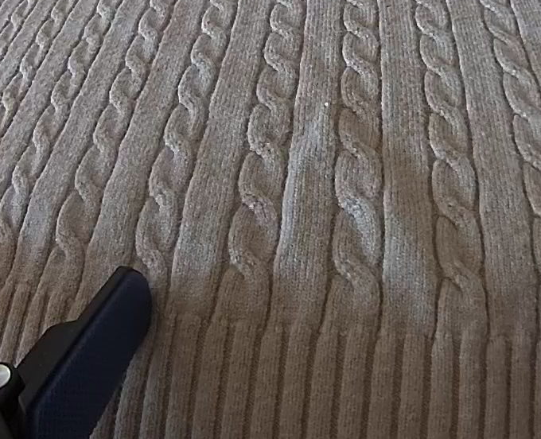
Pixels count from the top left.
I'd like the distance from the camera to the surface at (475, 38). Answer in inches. 5.8in
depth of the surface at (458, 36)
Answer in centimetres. 14.8cm
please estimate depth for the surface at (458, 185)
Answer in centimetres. 12.0cm
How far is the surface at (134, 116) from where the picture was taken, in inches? 5.9in
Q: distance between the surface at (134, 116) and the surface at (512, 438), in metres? 0.138m
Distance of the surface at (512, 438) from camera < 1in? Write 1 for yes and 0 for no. 0
